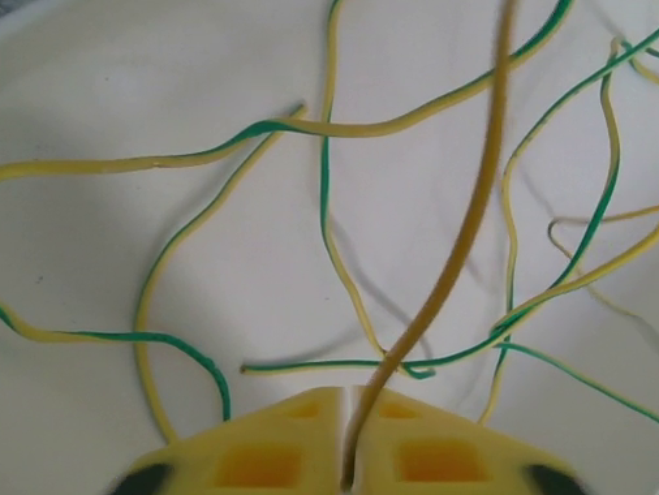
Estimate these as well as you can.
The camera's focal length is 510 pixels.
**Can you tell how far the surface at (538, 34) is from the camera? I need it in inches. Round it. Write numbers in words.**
Nine inches.

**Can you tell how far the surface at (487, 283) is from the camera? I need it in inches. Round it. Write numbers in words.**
Nine inches.

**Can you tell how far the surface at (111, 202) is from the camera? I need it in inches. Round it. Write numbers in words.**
Six inches.

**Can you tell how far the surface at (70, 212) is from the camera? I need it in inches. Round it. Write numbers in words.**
Six inches.

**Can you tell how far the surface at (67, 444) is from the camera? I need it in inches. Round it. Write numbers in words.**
Six inches.

